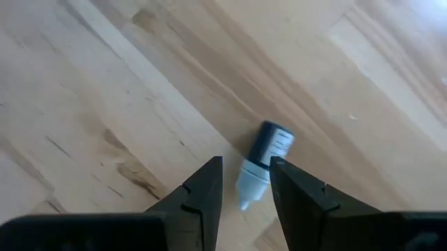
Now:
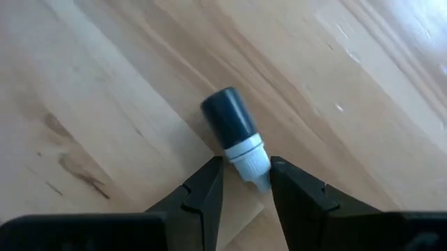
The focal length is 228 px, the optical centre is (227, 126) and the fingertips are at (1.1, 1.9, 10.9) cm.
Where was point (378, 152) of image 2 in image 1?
[386, 153]
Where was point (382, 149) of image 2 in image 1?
[390, 151]
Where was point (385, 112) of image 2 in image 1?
[392, 118]
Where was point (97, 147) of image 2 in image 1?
[148, 157]
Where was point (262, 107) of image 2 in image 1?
[286, 118]
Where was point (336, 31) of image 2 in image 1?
[346, 49]
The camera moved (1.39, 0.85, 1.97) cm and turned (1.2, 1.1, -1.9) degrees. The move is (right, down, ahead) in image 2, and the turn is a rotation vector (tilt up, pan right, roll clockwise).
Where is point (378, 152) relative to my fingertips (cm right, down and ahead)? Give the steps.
Same point in image 1: (386, 153)
Lens distortion: small
Without the rotation = (386, 153) rotated by (-1.2, -1.1, 1.9) degrees = (379, 163)
Shift in y = 163 - 152 = 11 px
Pixels from centre = 163 - 126 = 37 px
Depth = (focal length * move down - pixels from centre * move ahead) / shift = (228 * 0.85 - 37 * 1.97) / 11 = (193.8 - 72.89) / 11 = 120.91 / 11 = 11.0 cm
Right of the camera = (x - centre x) * depth / focal length = (378 - 227) * 11.0 / 228 = 7.3 cm
Down from the camera = (y - centre y) * depth / focal length = (152 - 126) * 11.0 / 228 = 1.3 cm
Offset = (right, down, depth) - fingertips = (7.3, 1.3, 11.0) - (1.1, 1.9, 10.9) = (6.2, -0.6, 0.1) cm
Would the fingertips close on that exact spot? no
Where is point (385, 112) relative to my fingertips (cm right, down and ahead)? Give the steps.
Same point in image 1: (392, 118)
Lens distortion: small
Without the rotation = (392, 118) rotated by (-1.2, -1.1, 1.9) degrees = (385, 128)
Shift in y = 128 - 112 = 16 px
Pixels from centre = 128 - 126 = 2 px
Depth = (focal length * move down - pixels from centre * move ahead) / shift = (228 * 0.85 - 2 * 1.97) / 16 = (193.8 - 3.94) / 16 = 189.86 / 16 = 11.9 cm
Right of the camera = (x - centre x) * depth / focal length = (385 - 227) * 11.9 / 228 = 8.2 cm
Down from the camera = (y - centre y) * depth / focal length = (112 - 126) * 11.9 / 228 = -0.7 cm
Offset = (right, down, depth) - fingertips = (8.2, -0.7, 11.9) - (1.1, 1.9, 10.9) = (7.1, -2.6, 1.0) cm
Would the fingertips close on that exact spot? no
